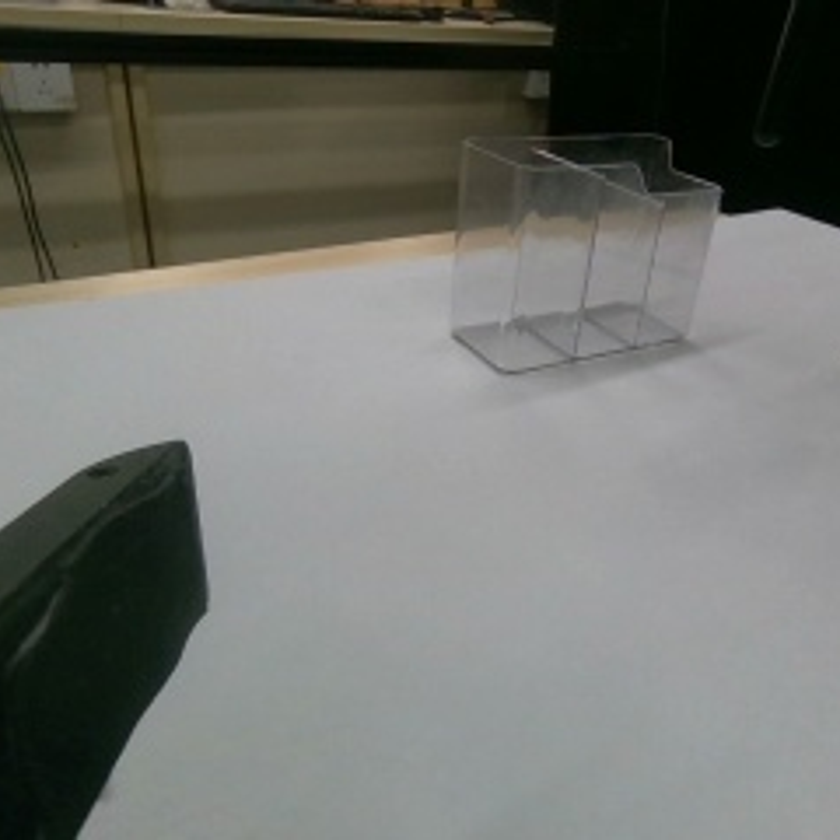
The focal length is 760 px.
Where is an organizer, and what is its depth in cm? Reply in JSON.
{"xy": [586, 218], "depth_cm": 34.8}
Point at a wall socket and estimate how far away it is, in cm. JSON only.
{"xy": [33, 85], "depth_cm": 122.8}
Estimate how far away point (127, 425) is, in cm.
30.8
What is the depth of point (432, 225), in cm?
183.4
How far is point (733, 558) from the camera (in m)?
0.267
